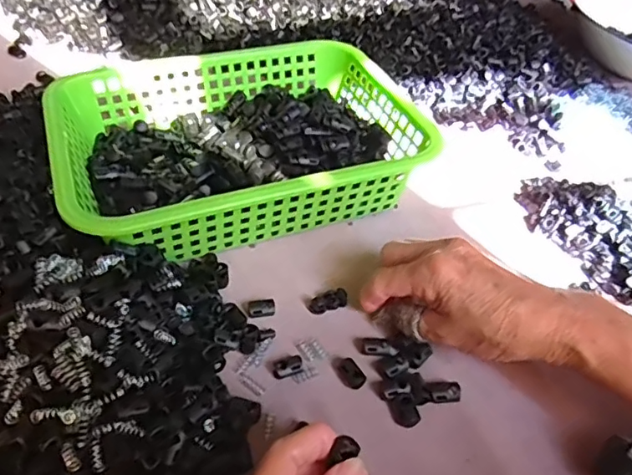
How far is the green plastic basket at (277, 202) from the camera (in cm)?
47.9
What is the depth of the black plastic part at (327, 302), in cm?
40.5
